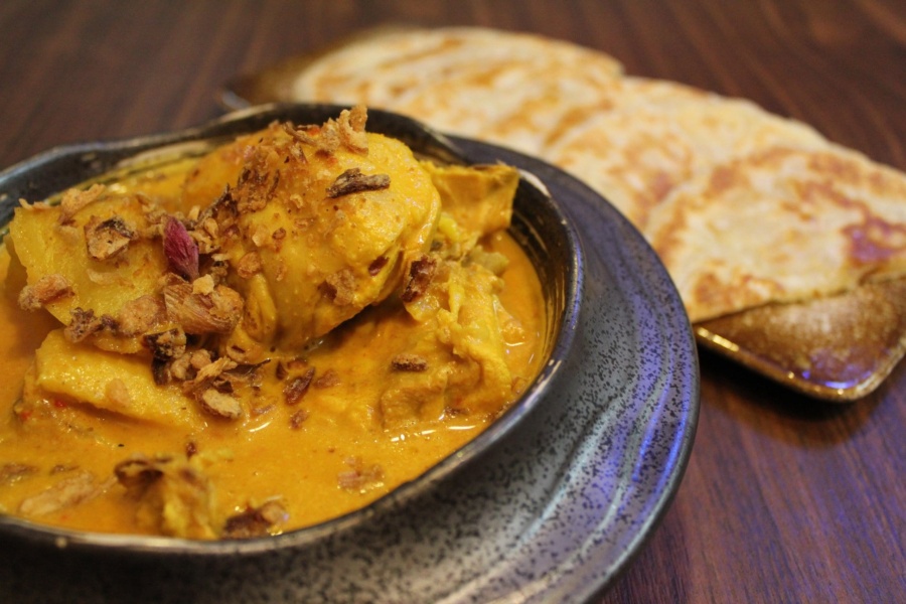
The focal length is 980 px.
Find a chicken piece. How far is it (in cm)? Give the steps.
Pixel: (313, 227)
Edge pixels: (227, 343), (402, 144)
Apparent size = √((402 - 227)² + (343 - 144)²) = 265 px
True size ≈ 6.0 cm
Depth = focal length · true size / apparent size = 980 · 6.0 / 265 = 22.2 cm
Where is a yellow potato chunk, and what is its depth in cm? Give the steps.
Pixel: (108, 382)
Edge pixels: (35, 353), (196, 416)
Apparent size = √((196 - 35)² + (416 - 353)²) = 173 px
True size ≈ 3.7 cm
Depth = focal length · true size / apparent size = 980 · 3.7 / 173 = 21.0 cm
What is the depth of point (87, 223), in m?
0.22
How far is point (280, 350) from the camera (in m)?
0.23
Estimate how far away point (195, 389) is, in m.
0.21
